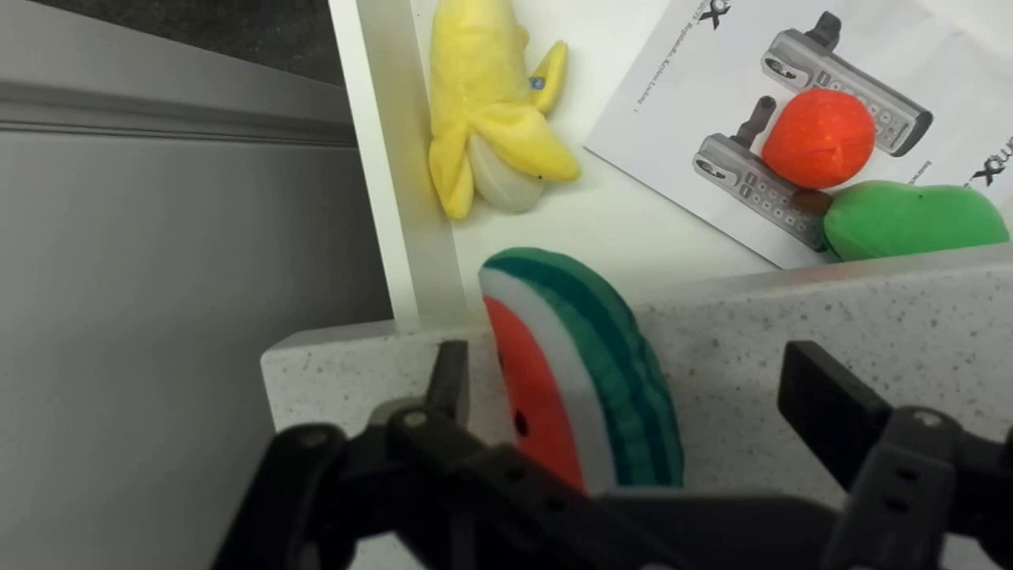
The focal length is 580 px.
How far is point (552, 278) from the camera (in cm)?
16.0
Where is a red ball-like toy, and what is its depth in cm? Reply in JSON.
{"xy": [821, 141], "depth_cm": 28.0}
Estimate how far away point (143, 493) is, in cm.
24.6
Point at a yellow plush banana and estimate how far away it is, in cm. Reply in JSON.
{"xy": [491, 101], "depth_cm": 29.6}
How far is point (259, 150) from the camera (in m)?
0.365
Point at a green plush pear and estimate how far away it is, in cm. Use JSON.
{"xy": [891, 218], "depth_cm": 28.4}
